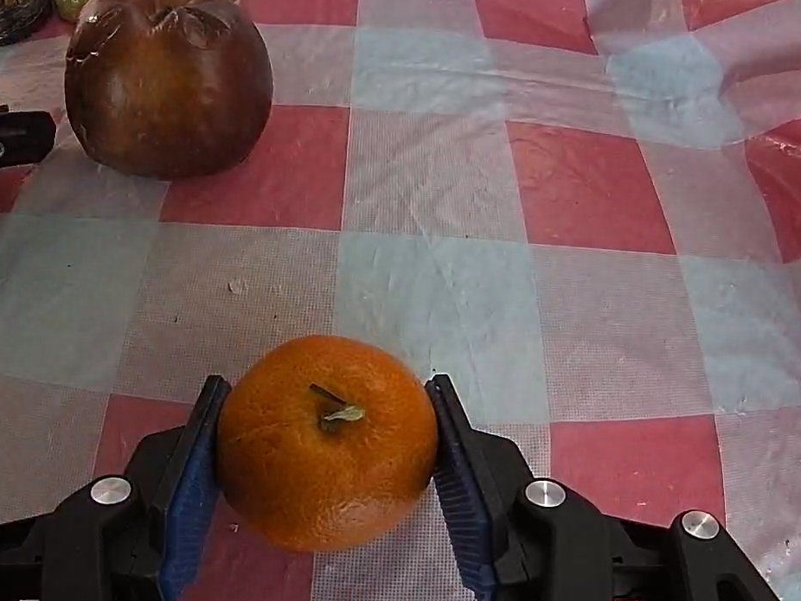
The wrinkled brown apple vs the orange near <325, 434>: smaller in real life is the orange.
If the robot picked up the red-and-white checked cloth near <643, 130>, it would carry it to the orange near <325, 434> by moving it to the left in the frame.
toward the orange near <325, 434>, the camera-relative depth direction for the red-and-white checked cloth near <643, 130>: closer
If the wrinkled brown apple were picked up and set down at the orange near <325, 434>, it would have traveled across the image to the right.
